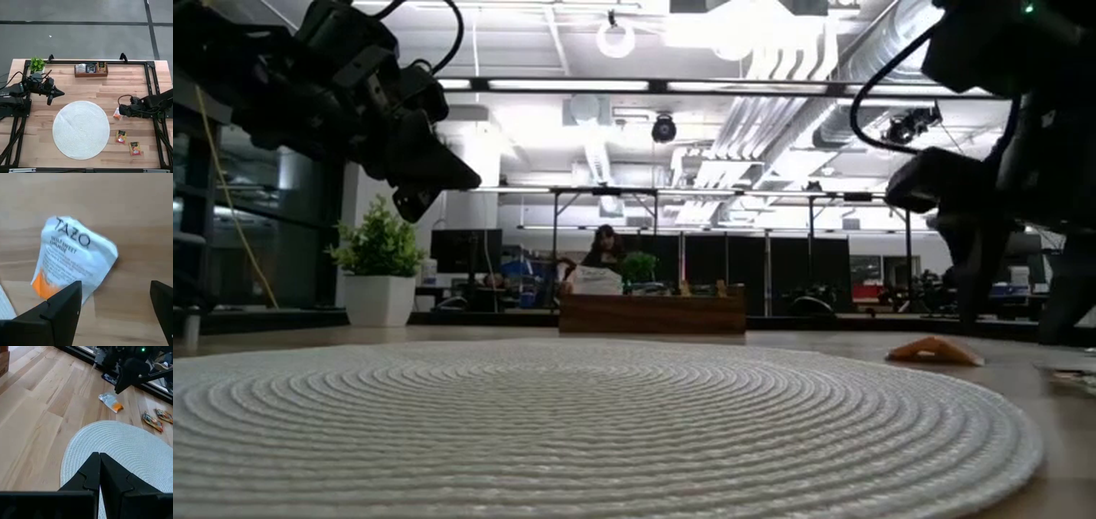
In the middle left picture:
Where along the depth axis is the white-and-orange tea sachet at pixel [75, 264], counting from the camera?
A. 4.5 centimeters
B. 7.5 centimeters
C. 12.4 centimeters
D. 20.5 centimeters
C
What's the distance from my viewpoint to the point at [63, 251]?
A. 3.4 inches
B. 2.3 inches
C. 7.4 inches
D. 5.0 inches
D
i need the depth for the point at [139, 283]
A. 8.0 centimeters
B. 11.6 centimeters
B
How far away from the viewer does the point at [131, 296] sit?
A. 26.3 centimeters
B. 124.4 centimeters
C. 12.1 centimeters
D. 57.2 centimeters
C
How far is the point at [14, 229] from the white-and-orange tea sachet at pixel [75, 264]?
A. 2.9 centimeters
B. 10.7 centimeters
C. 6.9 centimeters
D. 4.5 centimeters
C
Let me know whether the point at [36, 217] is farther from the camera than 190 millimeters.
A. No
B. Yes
A
